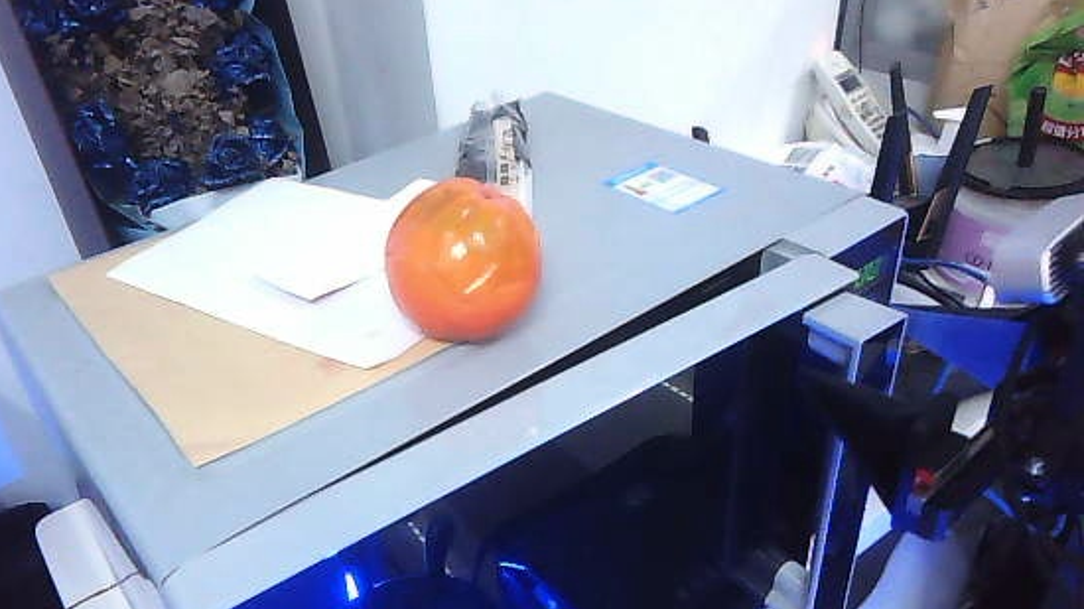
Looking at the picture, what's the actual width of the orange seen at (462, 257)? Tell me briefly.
To fit around the orange seen at (462, 257), the fingers should spread 7.7 centimetres.
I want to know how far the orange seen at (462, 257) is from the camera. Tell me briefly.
The orange seen at (462, 257) sits 40.5 centimetres from the camera.
